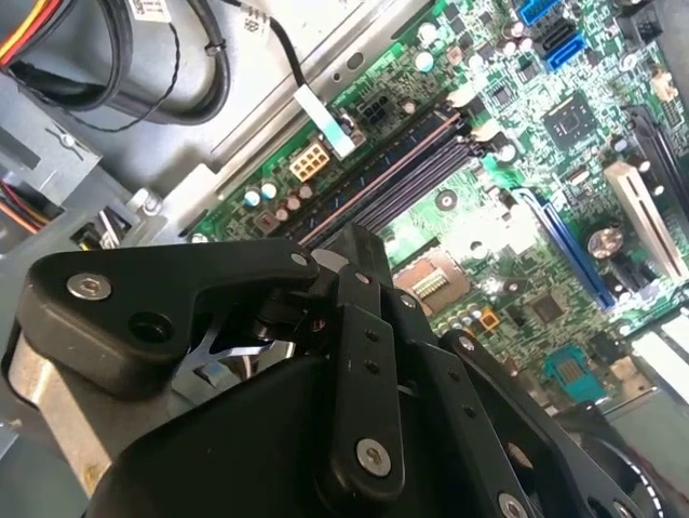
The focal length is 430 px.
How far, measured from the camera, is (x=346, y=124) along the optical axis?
0.643 feet

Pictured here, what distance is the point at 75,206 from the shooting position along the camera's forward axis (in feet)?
0.624

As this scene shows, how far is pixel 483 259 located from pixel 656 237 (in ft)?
0.302

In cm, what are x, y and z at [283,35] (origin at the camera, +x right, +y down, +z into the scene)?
(-2.8, -10.1, 19.2)

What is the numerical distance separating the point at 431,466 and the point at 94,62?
22.7 centimetres

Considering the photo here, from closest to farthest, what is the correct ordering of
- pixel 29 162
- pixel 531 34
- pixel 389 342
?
1. pixel 389 342
2. pixel 29 162
3. pixel 531 34

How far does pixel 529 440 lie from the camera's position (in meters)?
0.092

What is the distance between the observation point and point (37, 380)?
6.8cm

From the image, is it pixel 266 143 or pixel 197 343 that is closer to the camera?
pixel 197 343

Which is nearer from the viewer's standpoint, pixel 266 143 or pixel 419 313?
pixel 419 313

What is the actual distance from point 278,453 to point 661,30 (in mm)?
233

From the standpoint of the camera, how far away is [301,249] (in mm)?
124

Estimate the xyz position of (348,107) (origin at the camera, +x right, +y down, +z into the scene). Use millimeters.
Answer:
(2, -73, 207)

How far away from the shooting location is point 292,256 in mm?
116

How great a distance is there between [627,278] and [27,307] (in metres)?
0.289

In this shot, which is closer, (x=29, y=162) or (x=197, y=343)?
(x=197, y=343)

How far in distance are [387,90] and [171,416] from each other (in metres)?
0.178

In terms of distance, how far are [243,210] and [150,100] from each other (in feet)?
0.234

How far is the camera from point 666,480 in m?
0.205

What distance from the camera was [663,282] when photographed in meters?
0.266

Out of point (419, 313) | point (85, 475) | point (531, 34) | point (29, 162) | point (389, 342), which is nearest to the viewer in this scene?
point (85, 475)

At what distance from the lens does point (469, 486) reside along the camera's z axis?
6.5 centimetres

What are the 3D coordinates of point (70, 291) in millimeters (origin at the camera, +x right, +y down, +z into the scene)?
(-44, 5, 67)
